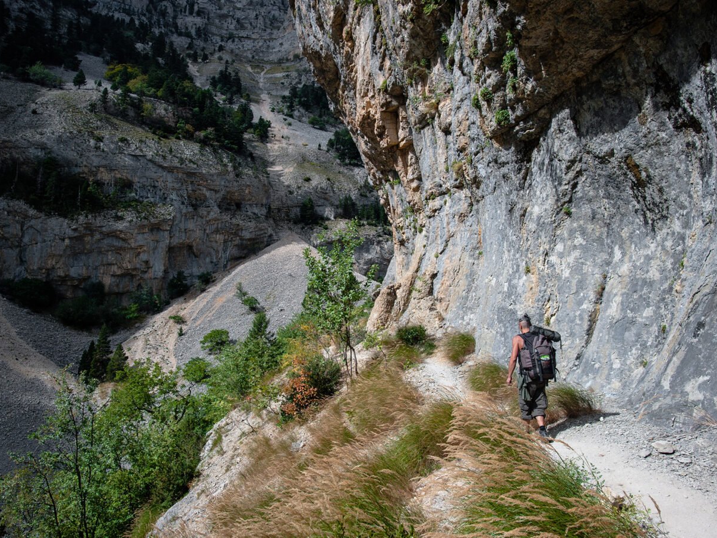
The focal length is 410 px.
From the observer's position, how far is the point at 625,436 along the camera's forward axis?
13.8 feet

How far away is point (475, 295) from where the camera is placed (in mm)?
10714

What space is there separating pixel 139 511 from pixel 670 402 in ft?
33.2

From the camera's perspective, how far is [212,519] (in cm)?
491

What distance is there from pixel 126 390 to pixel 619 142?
49.5ft

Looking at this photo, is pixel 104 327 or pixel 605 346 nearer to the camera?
pixel 605 346

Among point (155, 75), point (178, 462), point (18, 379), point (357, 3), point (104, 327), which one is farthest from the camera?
point (155, 75)

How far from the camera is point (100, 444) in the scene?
8.97 metres

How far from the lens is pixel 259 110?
2942 inches

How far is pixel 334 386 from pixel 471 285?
465 centimetres

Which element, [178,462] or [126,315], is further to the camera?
[126,315]

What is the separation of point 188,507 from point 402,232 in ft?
43.7

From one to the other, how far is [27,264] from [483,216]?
41148mm

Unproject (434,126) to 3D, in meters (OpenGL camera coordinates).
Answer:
(2.36, 4.45, -12.74)

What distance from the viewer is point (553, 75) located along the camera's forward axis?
277 inches

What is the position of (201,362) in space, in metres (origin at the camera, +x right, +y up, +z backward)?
(-9.41, -5.56, -23.84)

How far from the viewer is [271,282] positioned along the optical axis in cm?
3834

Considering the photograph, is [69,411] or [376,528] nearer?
[376,528]

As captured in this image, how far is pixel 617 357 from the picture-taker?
585 cm

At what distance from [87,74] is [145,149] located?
105 ft

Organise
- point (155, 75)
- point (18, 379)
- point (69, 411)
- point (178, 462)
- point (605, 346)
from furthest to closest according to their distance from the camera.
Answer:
point (155, 75) > point (18, 379) > point (178, 462) > point (69, 411) > point (605, 346)

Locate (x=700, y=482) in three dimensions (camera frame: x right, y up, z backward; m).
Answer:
(2.59, -1.62, -3.18)

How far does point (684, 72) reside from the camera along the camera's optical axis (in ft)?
17.7
